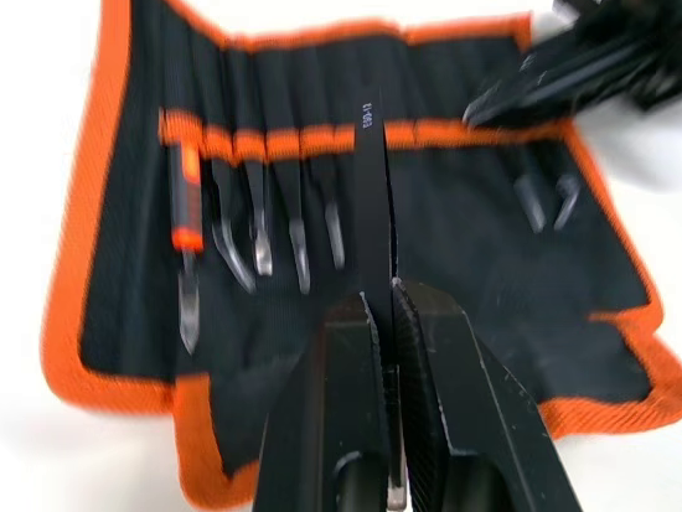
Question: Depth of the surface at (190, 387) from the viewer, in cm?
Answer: About 14.5 centimeters.

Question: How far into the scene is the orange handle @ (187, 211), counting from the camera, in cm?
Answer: It's roughly 16.3 centimeters from the lens.

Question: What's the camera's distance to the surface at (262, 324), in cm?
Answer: It's 15.8 centimeters away.

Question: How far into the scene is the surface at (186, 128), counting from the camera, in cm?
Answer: Roughly 17.8 centimeters from the viewpoint.

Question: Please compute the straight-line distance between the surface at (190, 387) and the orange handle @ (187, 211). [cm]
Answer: Somewhere around 5.7 centimeters.

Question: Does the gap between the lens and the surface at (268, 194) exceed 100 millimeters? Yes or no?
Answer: Yes

